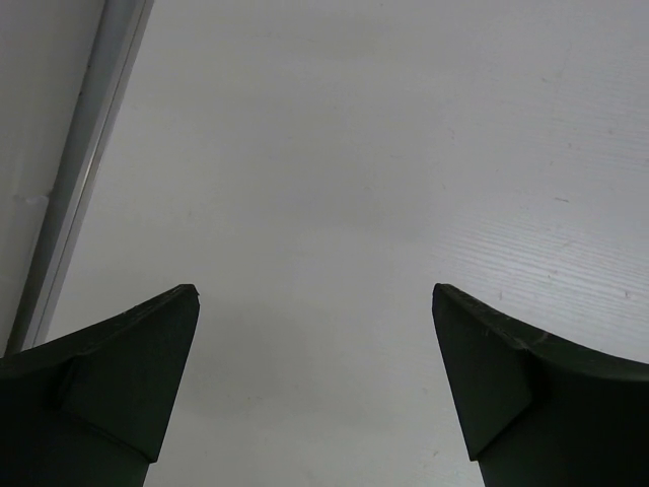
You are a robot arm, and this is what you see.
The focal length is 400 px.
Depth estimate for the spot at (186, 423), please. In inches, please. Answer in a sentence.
Looking through the camera, the spot at (186, 423) is about 12.8 inches away.
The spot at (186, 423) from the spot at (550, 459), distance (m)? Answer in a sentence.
Taking depth into account, the spot at (186, 423) and the spot at (550, 459) are 0.316 meters apart.
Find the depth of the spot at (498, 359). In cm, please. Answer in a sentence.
The spot at (498, 359) is at a depth of 9.3 centimeters.
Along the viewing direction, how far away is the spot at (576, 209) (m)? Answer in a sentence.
The distance between the lens and the spot at (576, 209) is 0.300 meters.
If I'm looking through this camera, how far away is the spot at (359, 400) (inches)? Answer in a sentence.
The distance between the lens and the spot at (359, 400) is 12.1 inches.
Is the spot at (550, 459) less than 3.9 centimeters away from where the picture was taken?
no
